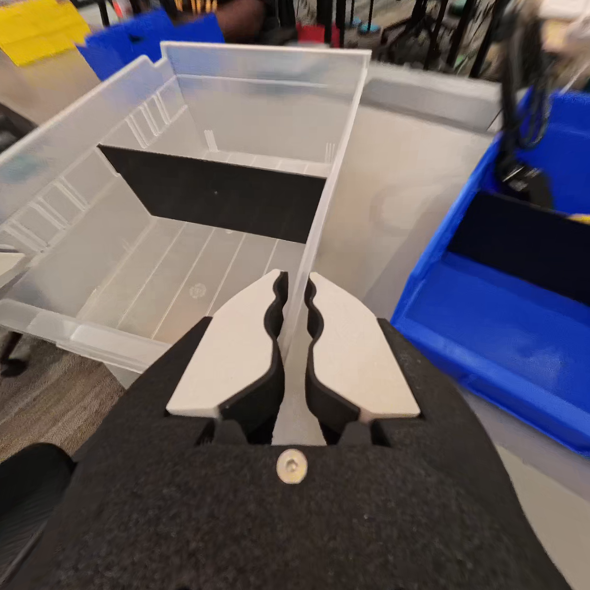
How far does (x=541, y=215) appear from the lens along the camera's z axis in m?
0.205

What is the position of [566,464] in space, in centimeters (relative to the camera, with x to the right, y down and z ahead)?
(19.9, 12.4, 18.1)

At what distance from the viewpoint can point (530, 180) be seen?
0.694 ft

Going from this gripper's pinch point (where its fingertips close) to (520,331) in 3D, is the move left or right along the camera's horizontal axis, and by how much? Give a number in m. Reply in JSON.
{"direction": "right", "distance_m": 0.212}

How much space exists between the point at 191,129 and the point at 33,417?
120.7cm

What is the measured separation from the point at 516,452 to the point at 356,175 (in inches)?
14.10

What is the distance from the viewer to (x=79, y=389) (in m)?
0.938

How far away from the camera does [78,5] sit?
2.330 meters

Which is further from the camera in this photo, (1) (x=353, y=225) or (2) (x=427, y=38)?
(2) (x=427, y=38)

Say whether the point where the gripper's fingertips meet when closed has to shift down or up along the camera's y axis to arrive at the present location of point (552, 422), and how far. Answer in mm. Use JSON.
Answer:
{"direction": "down", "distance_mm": 93}

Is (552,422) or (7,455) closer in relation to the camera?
(552,422)

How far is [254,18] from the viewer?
2.703 ft

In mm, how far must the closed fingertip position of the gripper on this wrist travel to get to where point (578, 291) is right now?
278

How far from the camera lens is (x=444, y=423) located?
60mm

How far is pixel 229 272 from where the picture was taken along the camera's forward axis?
0.242m

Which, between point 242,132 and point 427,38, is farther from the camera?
point 427,38

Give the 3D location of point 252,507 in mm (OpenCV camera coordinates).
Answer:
(-7, 38, 44)

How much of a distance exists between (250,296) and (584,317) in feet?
1.044

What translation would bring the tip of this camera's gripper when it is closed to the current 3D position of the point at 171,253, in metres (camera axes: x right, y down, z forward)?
(-0.126, -0.032, 0.110)

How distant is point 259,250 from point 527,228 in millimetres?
244

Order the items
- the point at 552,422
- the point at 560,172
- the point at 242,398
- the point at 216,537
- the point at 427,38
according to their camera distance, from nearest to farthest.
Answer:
the point at 216,537
the point at 242,398
the point at 552,422
the point at 560,172
the point at 427,38

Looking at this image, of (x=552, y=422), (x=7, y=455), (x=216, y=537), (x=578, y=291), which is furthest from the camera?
(x=7, y=455)

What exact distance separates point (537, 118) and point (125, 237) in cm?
42.8

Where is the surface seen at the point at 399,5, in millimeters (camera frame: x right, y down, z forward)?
(1246, -3461, 2965)

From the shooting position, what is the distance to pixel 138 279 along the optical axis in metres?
0.240

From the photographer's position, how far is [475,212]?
0.773 ft

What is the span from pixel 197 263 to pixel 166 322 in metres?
0.064
